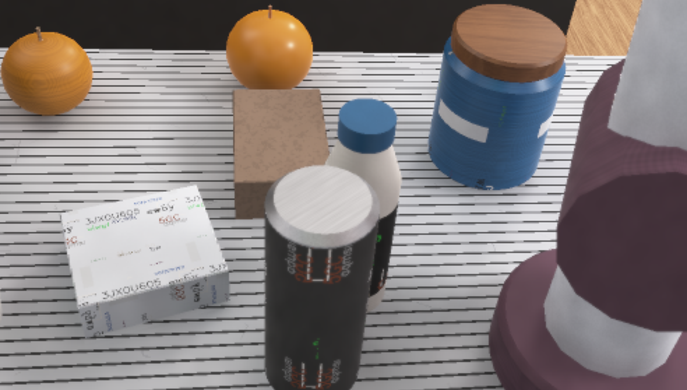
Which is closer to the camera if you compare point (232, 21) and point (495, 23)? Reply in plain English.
Going with point (495, 23).

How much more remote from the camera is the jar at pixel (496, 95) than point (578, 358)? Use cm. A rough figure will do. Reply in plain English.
9cm farther.

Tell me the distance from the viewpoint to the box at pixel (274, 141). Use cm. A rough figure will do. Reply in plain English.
That's 55cm.

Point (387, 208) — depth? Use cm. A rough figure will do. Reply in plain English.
Somewhere near 43cm.

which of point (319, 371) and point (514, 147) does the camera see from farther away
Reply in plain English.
Point (514, 147) is more distant.

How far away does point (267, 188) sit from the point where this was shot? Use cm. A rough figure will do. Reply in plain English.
That's 52cm.

